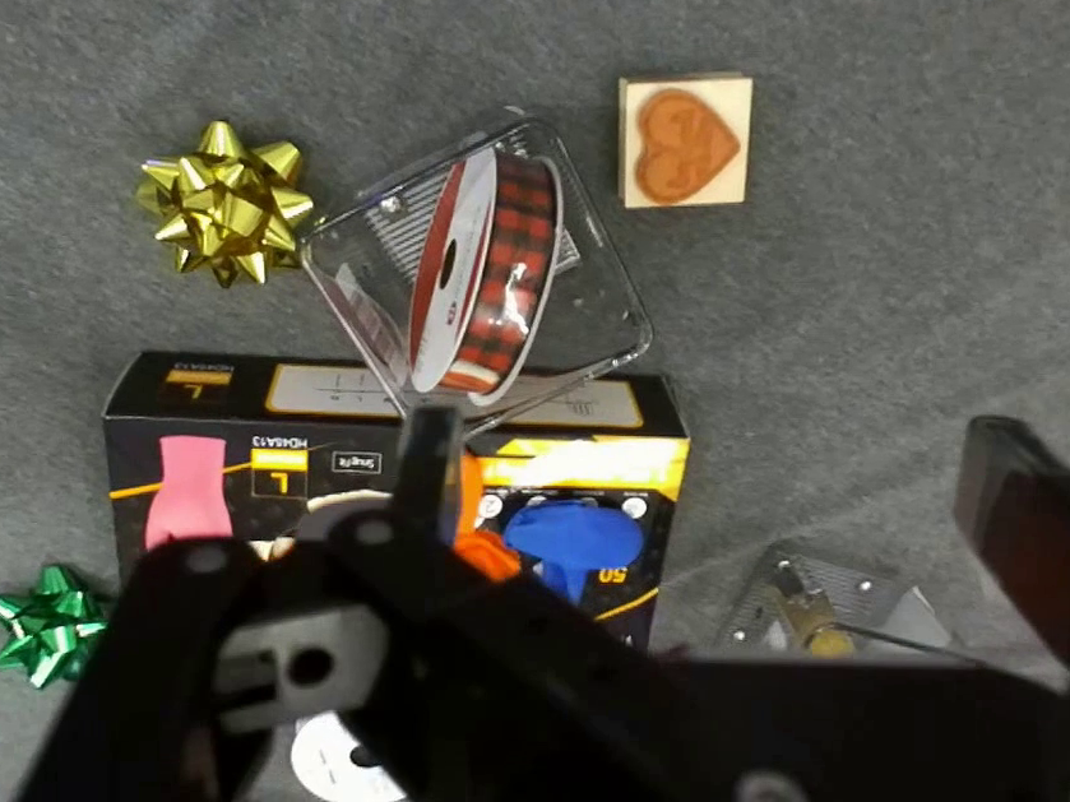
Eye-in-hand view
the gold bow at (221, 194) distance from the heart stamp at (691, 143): 7.4 in
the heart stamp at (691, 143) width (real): 1.6 in
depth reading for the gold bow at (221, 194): 14.4 in
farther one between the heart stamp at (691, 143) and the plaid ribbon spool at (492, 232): The heart stamp
